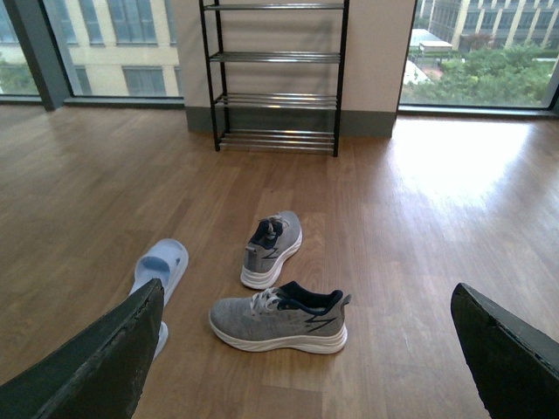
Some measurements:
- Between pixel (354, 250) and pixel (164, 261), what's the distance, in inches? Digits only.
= 18.1
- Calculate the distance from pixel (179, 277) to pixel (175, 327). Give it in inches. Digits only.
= 5.2
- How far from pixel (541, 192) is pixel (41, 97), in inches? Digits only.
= 93.4
